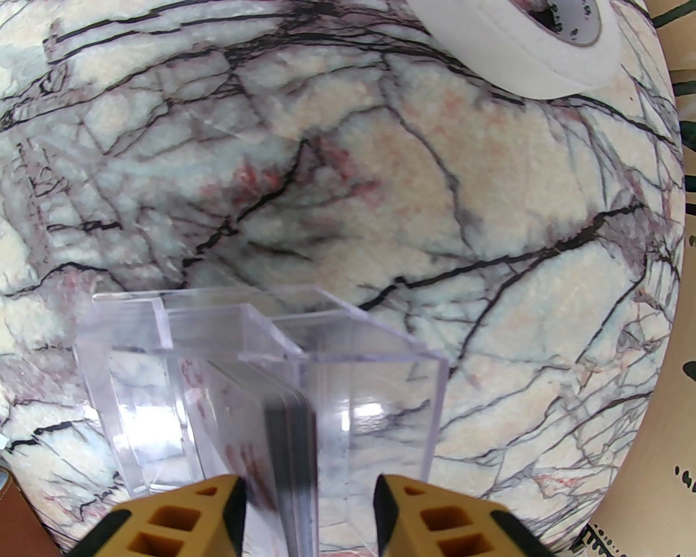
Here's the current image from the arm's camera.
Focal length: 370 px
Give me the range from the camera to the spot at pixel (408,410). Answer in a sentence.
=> The spot at pixel (408,410) is at a depth of 15.4cm.
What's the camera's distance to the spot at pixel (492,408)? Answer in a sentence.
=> Relative to the camera, the spot at pixel (492,408) sits at a depth of 16.2cm.
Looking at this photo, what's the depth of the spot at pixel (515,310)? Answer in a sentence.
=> In this image, the depth of the spot at pixel (515,310) is roughly 15.1cm.
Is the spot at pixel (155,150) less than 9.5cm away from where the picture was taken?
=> No.
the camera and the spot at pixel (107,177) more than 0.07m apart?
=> Yes.
